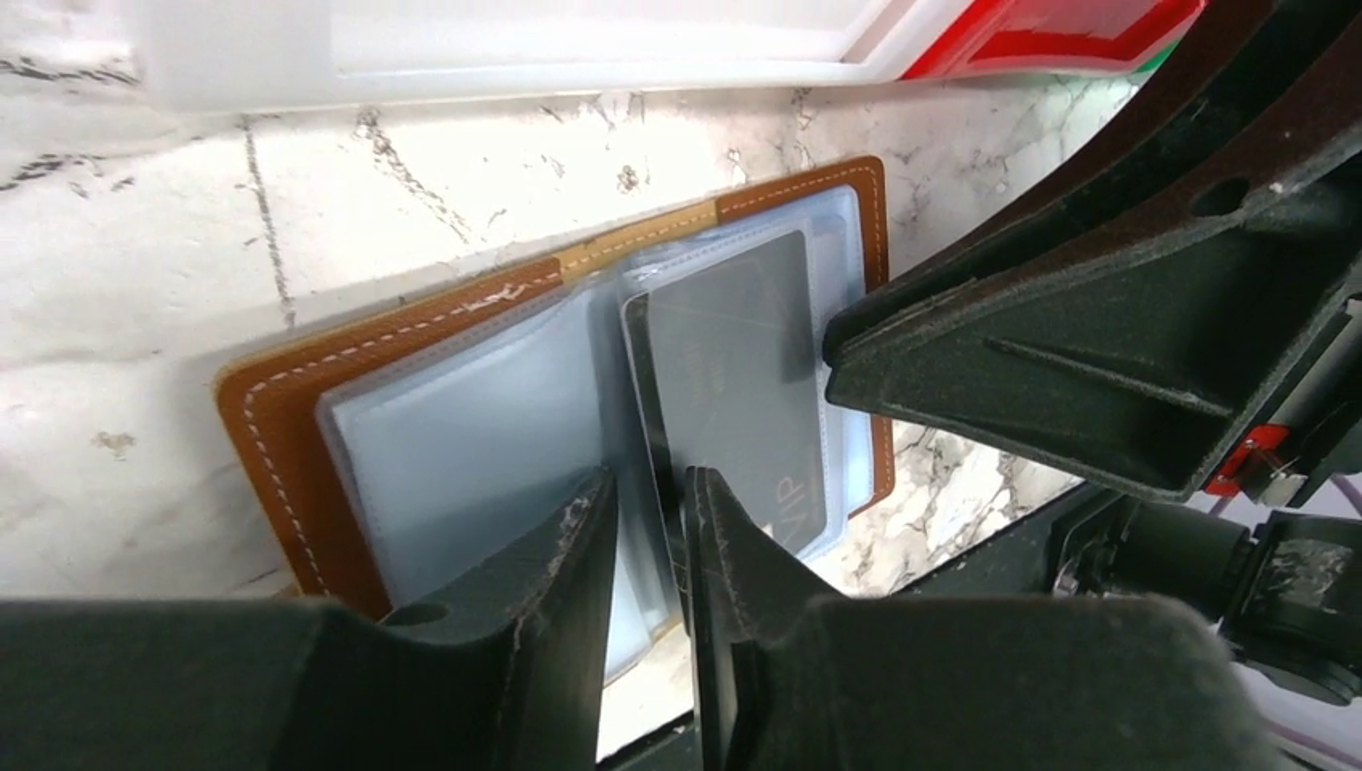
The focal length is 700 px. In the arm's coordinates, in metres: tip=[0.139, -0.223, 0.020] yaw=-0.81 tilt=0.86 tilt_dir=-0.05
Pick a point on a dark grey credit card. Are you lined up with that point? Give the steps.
Dark grey credit card: at (721, 325)
Where the gripper would land, going straight down: (649, 479)
Offset right in the picture ≈ 0.020 m
Offset up in the picture ≈ 0.030 m
Picture right, in the arm's axes = (cos(yaw), sin(yaw)) = (cos(-0.81), sin(-0.81)) = (0.689, -0.724)
Picture up, in the arm's axes = (-sin(yaw), cos(yaw)) = (0.724, 0.689)
Move = offset right × picture right + offset up × picture up = 0.020 × (0.689, -0.724) + 0.030 × (0.724, 0.689) = (0.035, 0.006) m
Goal = tip + move = (0.139, -0.223) + (0.035, 0.006) = (0.174, -0.217) m
Length of the move = √(0.035² + 0.006²) = 0.036 m
Lined up (within 0.02 m)? 0.036 ≥ 0.02, so no
